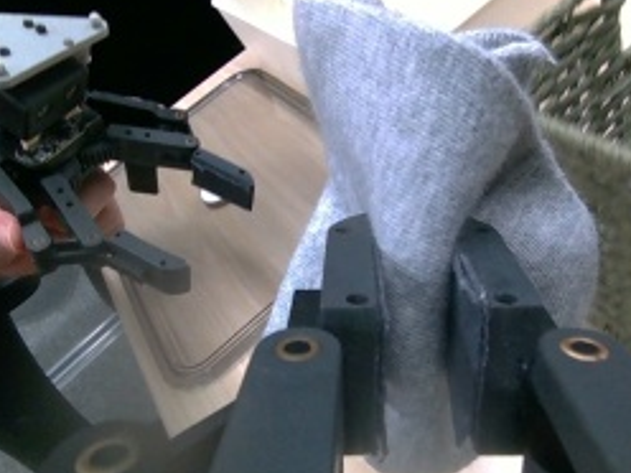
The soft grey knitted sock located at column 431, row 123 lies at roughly 0.088 m from the camera.
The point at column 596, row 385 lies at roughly 0.061 m from the camera.
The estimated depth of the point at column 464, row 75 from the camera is 0.085 m.
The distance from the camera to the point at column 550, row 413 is 0.064 m.
